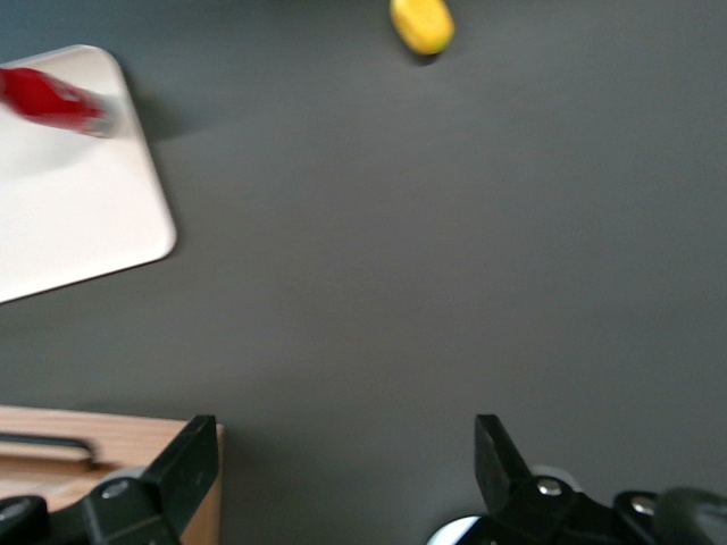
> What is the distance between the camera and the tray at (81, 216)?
55 cm
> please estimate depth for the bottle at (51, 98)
43 cm
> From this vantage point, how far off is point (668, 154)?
57 cm
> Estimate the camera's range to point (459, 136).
55 cm
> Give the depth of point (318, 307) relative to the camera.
58 cm
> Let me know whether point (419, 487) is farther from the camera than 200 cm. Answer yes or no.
no
